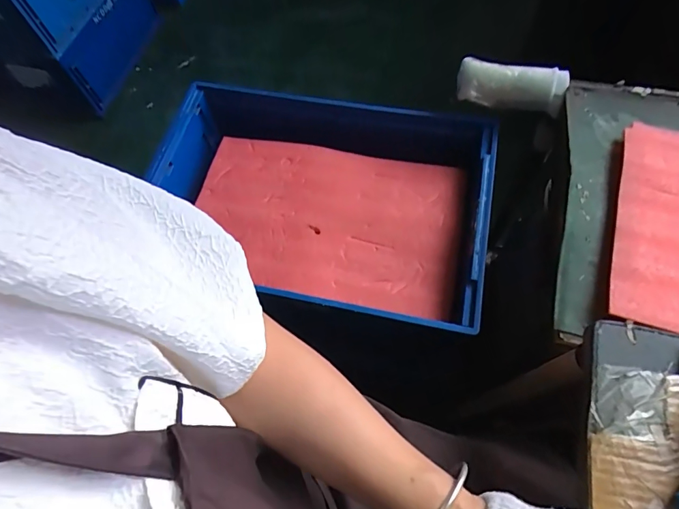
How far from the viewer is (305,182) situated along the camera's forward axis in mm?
703

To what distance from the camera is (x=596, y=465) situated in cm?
29.6

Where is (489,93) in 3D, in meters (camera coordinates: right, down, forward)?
(0.219, -0.237, 0.614)

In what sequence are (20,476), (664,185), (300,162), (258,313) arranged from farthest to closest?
(300,162)
(664,185)
(258,313)
(20,476)

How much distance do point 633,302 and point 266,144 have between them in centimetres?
58.6

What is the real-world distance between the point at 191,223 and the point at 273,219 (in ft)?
1.359

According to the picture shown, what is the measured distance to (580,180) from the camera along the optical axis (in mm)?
505

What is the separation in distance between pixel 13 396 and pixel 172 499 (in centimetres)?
7.2

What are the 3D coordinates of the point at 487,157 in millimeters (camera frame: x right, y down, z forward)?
(221, -145, 627)

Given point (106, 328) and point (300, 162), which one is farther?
point (300, 162)

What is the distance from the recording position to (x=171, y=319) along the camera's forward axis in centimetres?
19.1

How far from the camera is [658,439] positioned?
298mm

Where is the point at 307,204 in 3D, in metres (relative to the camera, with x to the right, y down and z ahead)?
(-0.052, -0.082, 0.694)

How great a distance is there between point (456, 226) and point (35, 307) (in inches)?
22.50

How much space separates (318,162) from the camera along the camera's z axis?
0.723 m

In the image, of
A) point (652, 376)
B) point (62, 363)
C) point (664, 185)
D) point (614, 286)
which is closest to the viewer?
point (62, 363)

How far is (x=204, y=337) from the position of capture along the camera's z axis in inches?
8.28

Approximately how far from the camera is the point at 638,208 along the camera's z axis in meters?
0.481

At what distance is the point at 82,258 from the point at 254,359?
4.45 inches

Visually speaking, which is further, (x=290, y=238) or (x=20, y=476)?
(x=290, y=238)

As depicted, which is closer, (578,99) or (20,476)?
(20,476)

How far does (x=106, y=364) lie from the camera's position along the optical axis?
0.586ft

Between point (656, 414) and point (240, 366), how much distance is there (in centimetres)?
29.7
